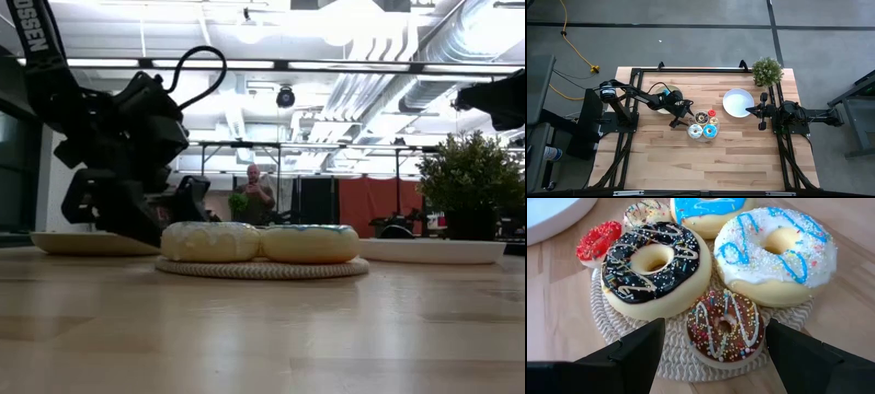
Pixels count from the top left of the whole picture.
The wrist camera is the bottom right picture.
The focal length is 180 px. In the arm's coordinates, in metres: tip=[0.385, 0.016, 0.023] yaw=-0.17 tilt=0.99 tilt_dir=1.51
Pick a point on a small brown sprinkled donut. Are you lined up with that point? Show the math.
Small brown sprinkled donut: pixel (725, 327)
Spot straight below the gripper: (718, 328)
Offset right in the image ~ 0.005 m
Offset up in the image ~ -0.003 m
Image right, in the arm's axes = (cos(yaw), sin(yaw)) = (cos(-0.17), sin(-0.17)) = (0.986, -0.169)
Image up, in the arm's axes = (-sin(yaw), cos(yaw)) = (0.169, 0.986)
Move = offset right * image right + offset up * image up = 0.005 * (0.986, -0.169) + (-0.003) * (0.169, 0.986) = (0.004, -0.004) m
Goal = tip + move = (0.385, 0.016) + (0.004, -0.004) = (0.389, 0.012) m
Distance to move = sqrt(0.004**2 + (-0.004)**2) = 0.006 m
Lined up (within 0.02 m)? 0.006 < 0.02, so yes
